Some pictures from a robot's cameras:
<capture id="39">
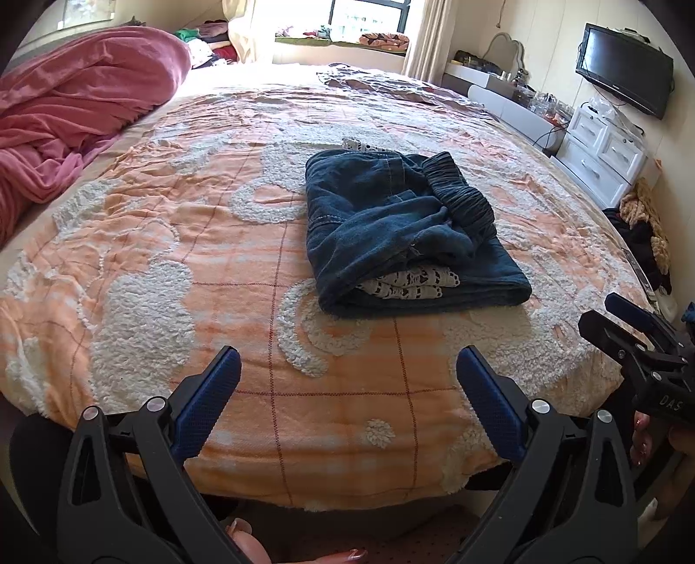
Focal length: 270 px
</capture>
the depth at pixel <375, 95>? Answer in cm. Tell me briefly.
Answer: 72.6 centimetres or so.
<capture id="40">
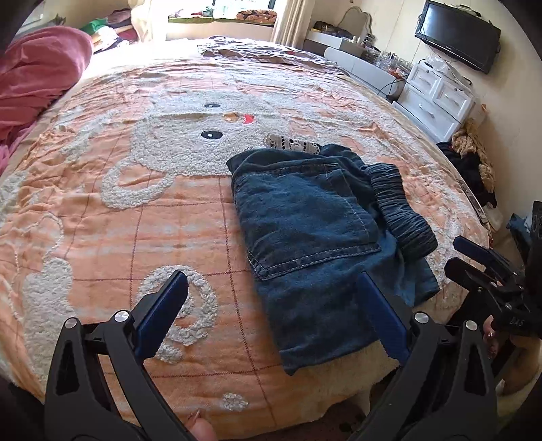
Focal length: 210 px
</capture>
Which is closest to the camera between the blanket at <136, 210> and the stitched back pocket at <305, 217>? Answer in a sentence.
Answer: The stitched back pocket sits closer.
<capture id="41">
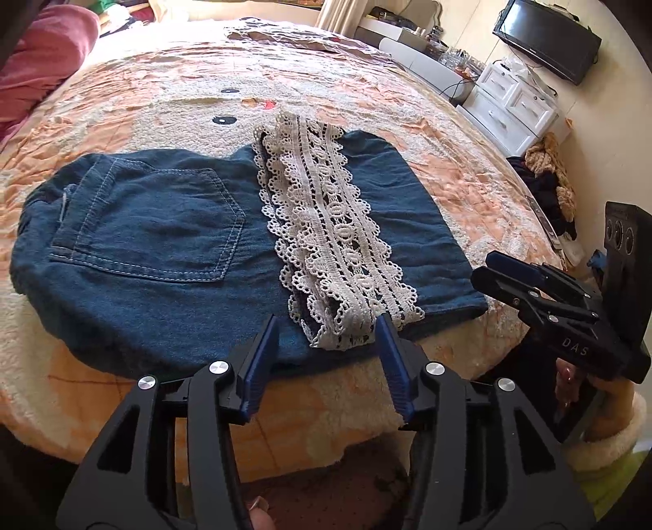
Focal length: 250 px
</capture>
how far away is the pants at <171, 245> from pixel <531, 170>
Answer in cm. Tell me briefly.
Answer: 140.2 centimetres or so.
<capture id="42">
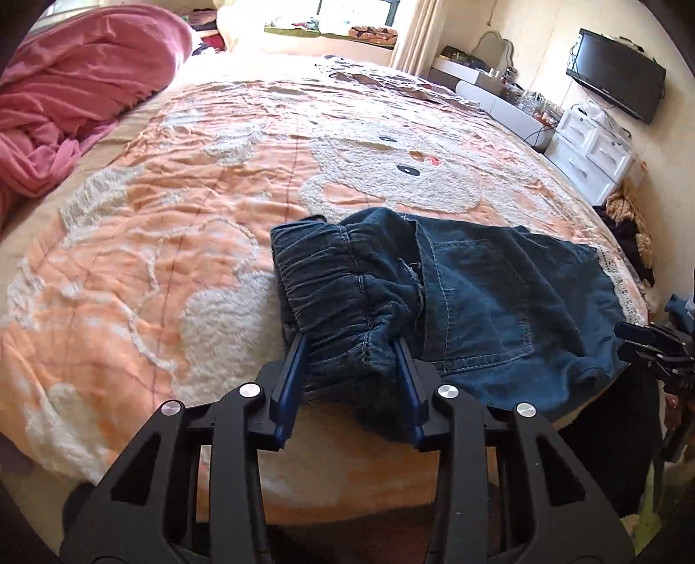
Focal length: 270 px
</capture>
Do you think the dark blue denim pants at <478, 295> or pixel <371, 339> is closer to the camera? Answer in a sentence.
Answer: It looks like pixel <371, 339> is nearer.
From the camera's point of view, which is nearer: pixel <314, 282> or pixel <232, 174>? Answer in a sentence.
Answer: Pixel <314, 282> is in front.
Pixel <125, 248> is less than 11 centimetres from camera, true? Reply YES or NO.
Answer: NO
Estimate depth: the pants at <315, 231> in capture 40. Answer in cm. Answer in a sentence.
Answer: The pants at <315, 231> in capture 40 sits about 13.6 centimetres away.
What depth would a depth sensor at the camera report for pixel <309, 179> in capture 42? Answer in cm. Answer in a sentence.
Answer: I'd estimate 27.2 centimetres.
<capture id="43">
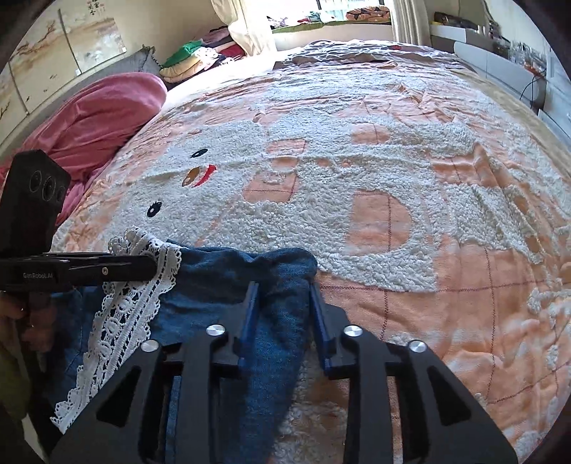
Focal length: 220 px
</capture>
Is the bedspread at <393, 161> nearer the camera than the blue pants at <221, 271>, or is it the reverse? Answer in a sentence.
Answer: The blue pants are nearer.
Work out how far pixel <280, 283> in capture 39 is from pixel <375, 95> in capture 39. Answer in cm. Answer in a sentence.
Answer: That's roughly 82.0 centimetres.
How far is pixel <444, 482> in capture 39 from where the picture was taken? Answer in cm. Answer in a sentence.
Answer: That's 13.8 centimetres.
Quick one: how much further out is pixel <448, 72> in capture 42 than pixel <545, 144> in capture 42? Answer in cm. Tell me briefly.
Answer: Roughly 75.9 centimetres.
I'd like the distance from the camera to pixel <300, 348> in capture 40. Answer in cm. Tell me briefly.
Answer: About 10.3 centimetres from the camera.
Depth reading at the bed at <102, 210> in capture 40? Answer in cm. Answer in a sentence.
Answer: I'd estimate 16.4 centimetres.
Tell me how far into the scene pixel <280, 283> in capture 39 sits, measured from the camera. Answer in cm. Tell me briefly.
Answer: 18.5 centimetres.
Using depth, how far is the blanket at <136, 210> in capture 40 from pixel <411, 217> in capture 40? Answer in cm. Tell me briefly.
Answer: About 24.9 centimetres.
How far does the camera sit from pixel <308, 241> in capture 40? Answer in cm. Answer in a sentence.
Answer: The depth is 13.2 centimetres.
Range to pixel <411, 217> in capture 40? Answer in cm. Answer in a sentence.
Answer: It's 14.3 centimetres away.
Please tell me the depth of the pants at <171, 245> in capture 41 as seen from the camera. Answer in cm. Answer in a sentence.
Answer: The pants at <171, 245> in capture 41 sits about 12.2 centimetres away.
